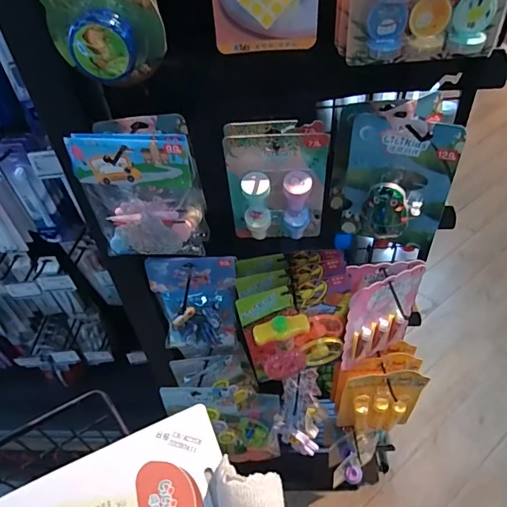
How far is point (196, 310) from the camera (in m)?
0.635
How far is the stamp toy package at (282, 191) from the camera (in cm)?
42.1
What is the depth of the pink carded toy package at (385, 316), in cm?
64.5
